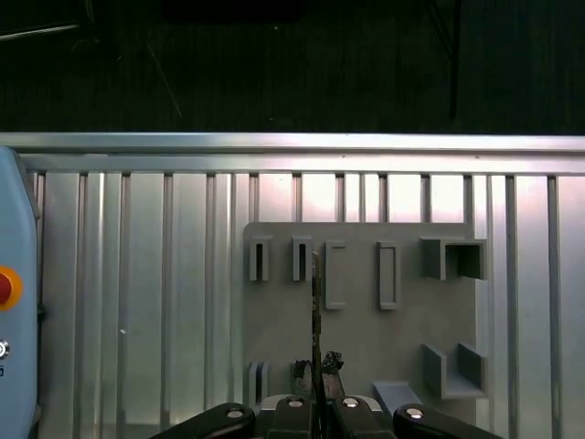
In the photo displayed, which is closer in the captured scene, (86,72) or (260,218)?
(260,218)

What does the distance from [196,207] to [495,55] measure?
1.23 metres

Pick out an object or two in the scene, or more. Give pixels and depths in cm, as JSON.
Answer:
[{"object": "grey holder tray", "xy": [356, 343], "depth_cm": 32.1}, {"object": "dark floor", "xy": [275, 74], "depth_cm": 113.9}]

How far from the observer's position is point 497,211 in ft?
1.10

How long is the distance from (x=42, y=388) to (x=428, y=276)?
361 mm

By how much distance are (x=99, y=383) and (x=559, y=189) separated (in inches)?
18.18

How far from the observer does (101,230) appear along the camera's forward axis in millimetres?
331

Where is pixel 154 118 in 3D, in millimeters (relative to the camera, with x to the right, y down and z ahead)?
(-429, -333, 1135)

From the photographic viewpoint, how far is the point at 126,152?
337 mm

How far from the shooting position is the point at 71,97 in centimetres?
113.8

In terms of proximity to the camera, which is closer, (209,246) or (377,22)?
(209,246)

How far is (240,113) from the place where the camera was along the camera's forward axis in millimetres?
1133

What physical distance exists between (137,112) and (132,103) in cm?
3.5

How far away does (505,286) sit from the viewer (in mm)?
331

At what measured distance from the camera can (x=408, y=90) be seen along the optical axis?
113.8 centimetres

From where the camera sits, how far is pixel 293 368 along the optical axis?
320mm

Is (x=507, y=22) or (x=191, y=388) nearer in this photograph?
(x=191, y=388)

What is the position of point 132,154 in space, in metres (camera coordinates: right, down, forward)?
(-0.148, -0.066, 0.336)
